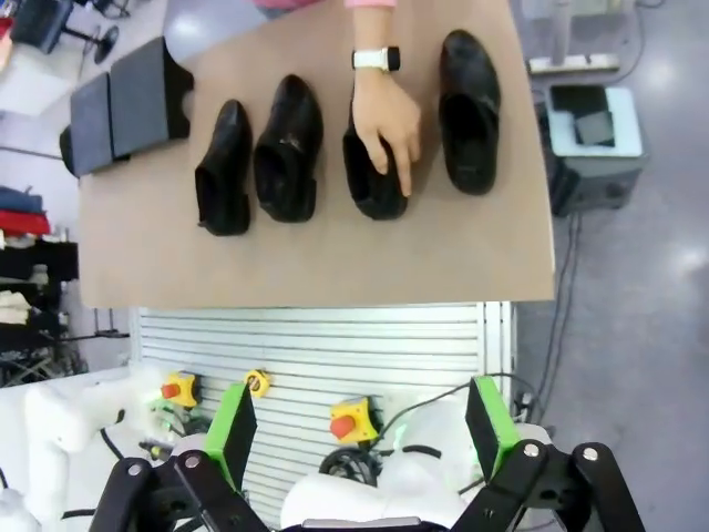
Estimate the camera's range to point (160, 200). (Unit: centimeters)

Maybe 84.6 cm.

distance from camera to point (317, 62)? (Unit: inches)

The camera is 26.6 in from point (317, 62).

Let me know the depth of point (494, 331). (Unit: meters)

The depth is 0.696 m.

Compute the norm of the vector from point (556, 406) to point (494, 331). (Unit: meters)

My estimate is 0.918 m.

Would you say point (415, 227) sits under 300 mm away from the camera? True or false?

False.

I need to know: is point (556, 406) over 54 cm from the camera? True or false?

True.

